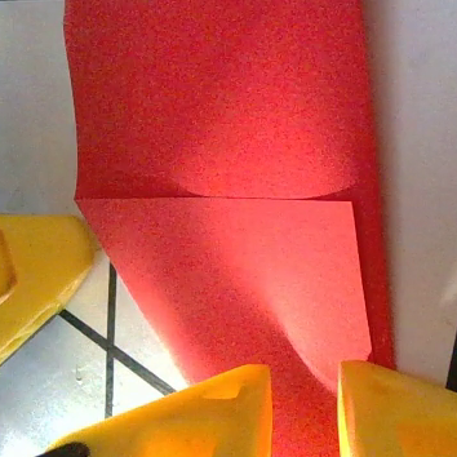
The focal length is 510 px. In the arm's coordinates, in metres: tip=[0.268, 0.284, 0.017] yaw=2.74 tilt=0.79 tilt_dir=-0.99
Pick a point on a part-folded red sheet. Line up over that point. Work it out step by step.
Part-folded red sheet: pixel (229, 195)
Where the gripper would land: (323, 379)
Offset right in the picture ≈ -0.022 m
Offset up in the picture ≈ 0.035 m
Picture right, in the arm's axes = (cos(yaw), sin(yaw)) = (cos(2.74), sin(2.74)) = (-0.920, 0.391)
Picture up, in the arm's axes = (-sin(yaw), cos(yaw)) = (-0.391, -0.920)
Move = offset right × picture right + offset up × picture up = -0.022 × (-0.920, 0.391) + 0.035 × (-0.391, -0.920) = (0.007, -0.041) m
New position = tip + move = (0.268, 0.284) + (0.007, -0.041) = (0.275, 0.243) m
Length of the move = √(0.007² + (-0.041)²) = 0.042 m
Lined up before moving (within 0.02 m)? 0.042 ≥ 0.02, so no
